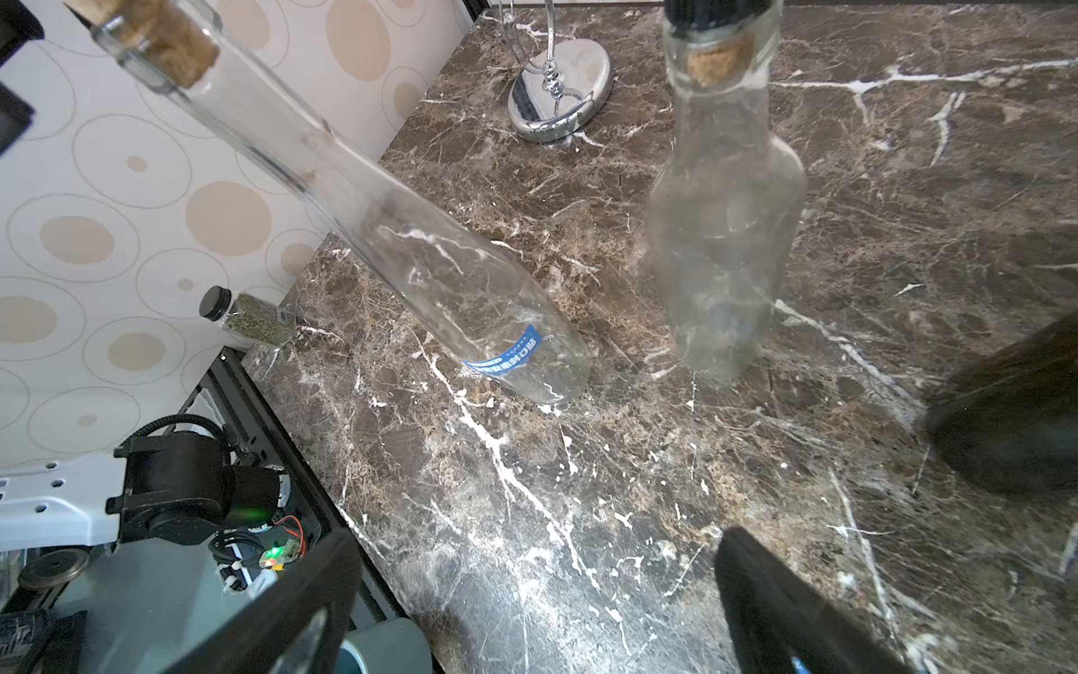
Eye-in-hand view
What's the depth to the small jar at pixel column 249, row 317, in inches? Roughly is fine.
I'd estimate 20 inches.
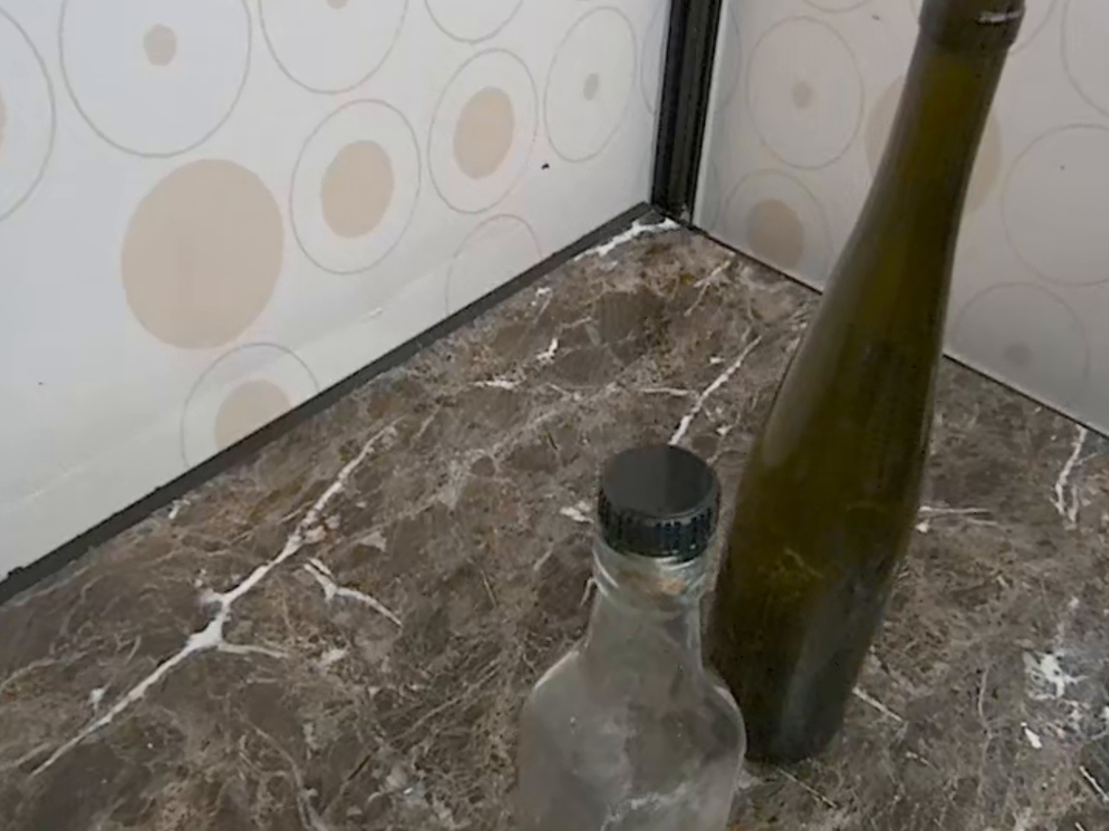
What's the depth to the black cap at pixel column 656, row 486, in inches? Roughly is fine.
I'd estimate 9 inches.
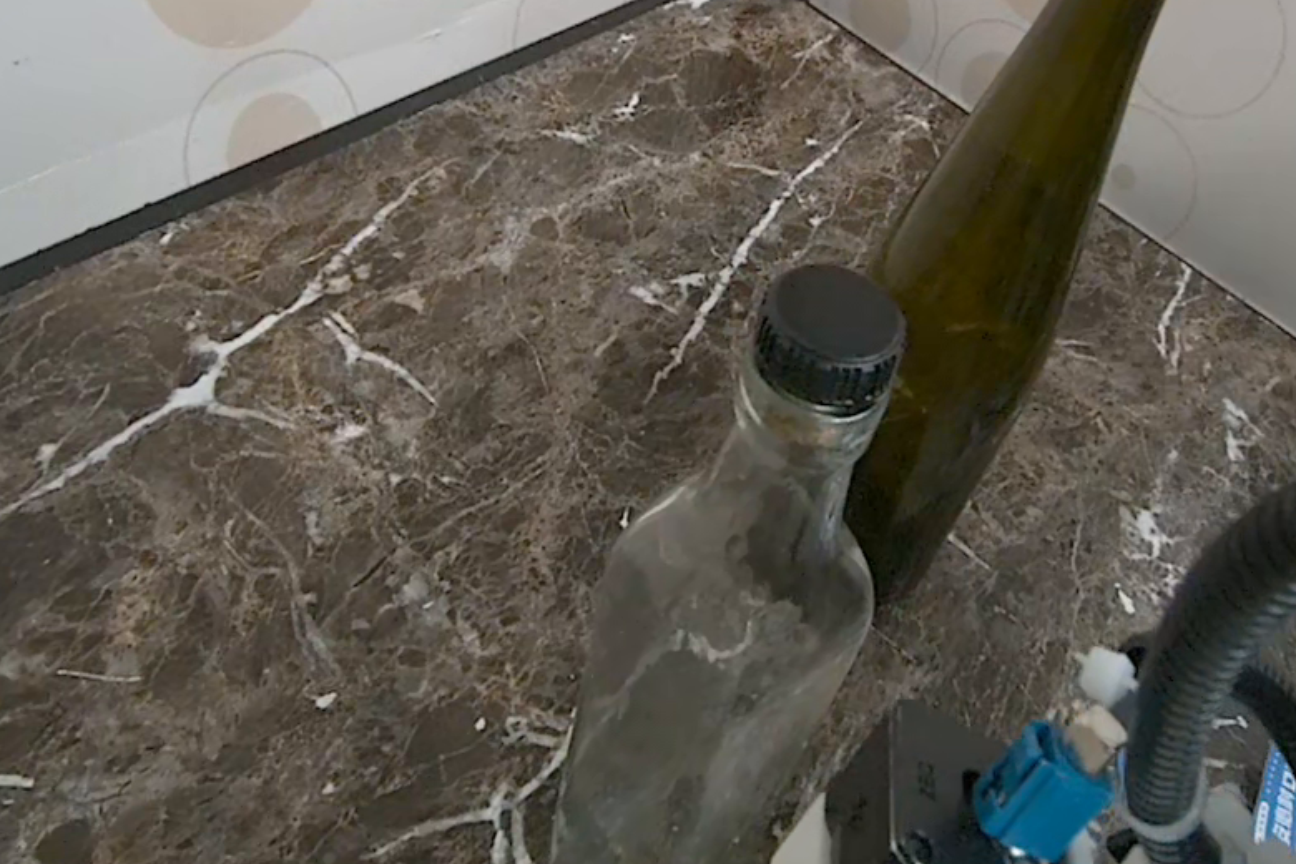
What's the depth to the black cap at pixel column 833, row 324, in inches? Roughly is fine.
I'd estimate 8 inches.
